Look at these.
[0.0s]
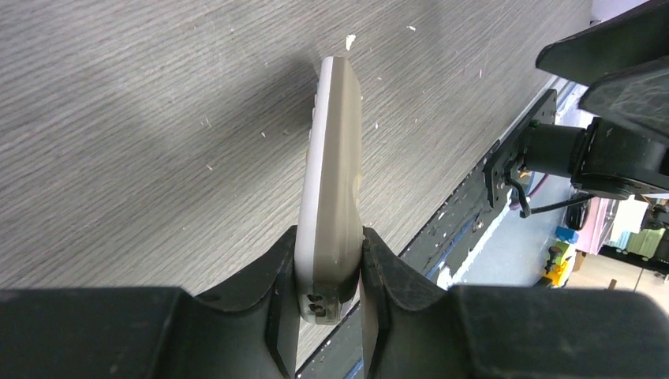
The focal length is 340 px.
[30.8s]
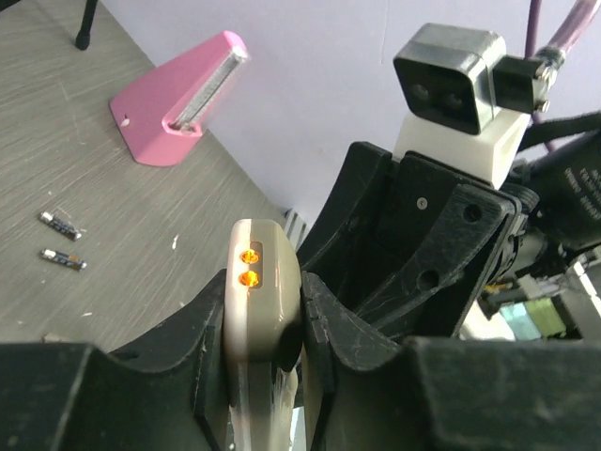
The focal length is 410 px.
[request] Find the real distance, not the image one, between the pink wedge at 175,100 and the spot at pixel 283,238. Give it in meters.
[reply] 0.450
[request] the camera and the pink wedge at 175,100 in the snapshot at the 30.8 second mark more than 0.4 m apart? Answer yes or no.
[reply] yes
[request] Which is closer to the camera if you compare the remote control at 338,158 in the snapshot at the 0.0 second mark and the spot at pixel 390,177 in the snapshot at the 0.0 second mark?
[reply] remote control at 338,158 in the snapshot at the 0.0 second mark
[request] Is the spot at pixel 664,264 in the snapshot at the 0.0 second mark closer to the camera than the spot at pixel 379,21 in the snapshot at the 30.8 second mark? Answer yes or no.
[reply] no
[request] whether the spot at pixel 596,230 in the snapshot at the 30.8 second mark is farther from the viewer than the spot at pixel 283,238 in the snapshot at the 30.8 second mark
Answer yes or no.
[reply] yes
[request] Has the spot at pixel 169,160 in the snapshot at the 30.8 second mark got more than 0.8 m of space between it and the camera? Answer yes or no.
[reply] no
